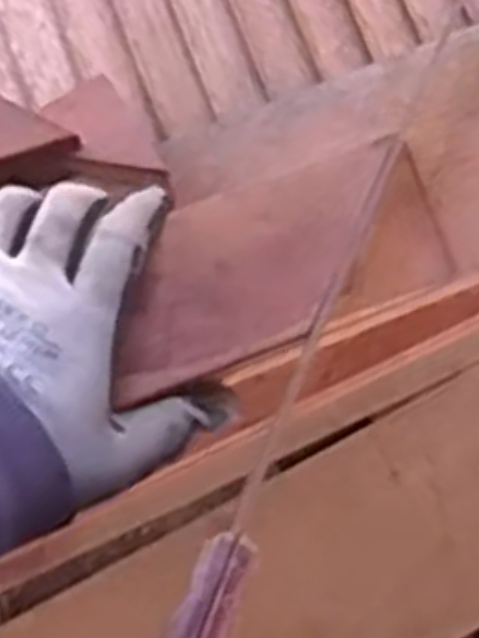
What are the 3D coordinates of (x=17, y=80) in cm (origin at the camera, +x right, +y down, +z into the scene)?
(-10.1, -11.0, 54.1)

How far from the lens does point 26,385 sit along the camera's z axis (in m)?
0.43

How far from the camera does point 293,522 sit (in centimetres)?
100.5

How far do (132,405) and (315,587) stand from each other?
57.2 cm

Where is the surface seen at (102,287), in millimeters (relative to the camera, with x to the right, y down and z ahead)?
(-51, -12, 453)

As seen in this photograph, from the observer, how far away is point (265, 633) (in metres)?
0.99

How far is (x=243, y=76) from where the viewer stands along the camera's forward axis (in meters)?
0.54

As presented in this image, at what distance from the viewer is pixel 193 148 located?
0.52 meters

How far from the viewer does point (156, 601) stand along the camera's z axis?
100.3 centimetres

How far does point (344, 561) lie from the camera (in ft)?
3.28

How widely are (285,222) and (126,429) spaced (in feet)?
0.34

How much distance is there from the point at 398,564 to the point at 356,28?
0.58m

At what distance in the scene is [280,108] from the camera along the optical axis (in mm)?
519

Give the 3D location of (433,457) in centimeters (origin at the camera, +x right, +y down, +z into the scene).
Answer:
(16.8, 11.9, 101.3)

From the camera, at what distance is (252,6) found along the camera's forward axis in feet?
1.77
